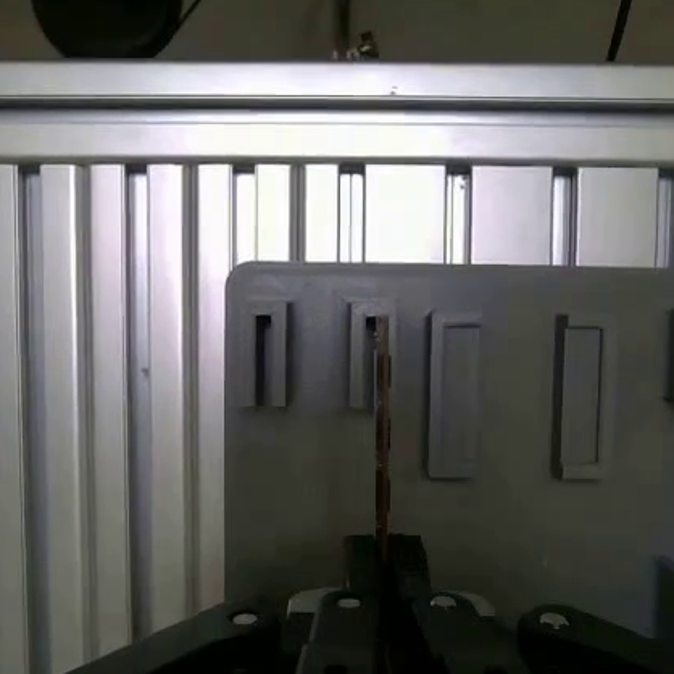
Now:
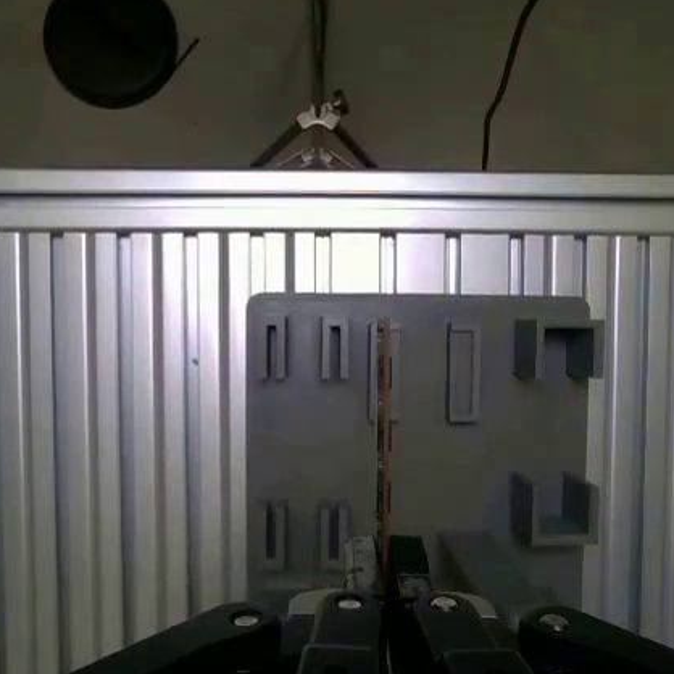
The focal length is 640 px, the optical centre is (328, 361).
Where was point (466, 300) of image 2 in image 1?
[589, 276]
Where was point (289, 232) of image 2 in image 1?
[297, 165]
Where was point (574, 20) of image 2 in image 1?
out of view
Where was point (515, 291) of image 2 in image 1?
[664, 260]
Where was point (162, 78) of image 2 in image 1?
[164, 35]
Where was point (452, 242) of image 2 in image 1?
[562, 182]
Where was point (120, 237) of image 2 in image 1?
[24, 172]
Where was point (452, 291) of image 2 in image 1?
[561, 260]
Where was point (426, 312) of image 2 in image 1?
[522, 295]
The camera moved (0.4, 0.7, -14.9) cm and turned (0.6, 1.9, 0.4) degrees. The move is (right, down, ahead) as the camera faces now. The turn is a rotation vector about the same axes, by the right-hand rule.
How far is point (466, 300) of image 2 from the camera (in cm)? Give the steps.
Match in image 1: (589, 276)
Lens distortion: small
Corrected for the turn = (589, 276) rotated by (-0.6, -1.9, -0.4) degrees = (564, 282)
Disparity in x = 564 - 466 = 98 px
Pixels from centre = 564 - 328 = 236 px
Depth = (focal length * move right - pixels from centre * move ahead) / disparity = (640 * 0.4 - 236 * (-14.9)) / 98 = (256 - (-3516.4)) / 98 = 3772.4 / 98 = 38.5 cm
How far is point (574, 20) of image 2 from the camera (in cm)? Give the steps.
Match in image 1: out of view, so can't triangulate
Estimated depth: about 120.1 cm
